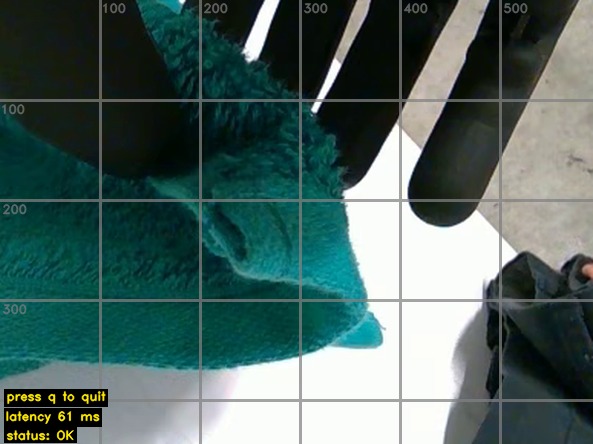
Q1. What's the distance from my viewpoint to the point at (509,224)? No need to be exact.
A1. approximately 67 centimeters

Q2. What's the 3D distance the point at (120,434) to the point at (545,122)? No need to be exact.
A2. approximately 58 centimeters

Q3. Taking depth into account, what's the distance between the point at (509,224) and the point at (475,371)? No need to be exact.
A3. approximately 35 centimeters

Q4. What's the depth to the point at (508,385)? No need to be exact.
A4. approximately 27 centimeters

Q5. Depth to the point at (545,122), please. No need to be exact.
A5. approximately 63 centimeters

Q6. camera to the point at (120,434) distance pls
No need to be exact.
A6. approximately 16 centimeters

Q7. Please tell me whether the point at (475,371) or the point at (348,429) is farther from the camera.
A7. the point at (475,371)

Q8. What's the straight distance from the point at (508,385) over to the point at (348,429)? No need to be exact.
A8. approximately 8 centimeters

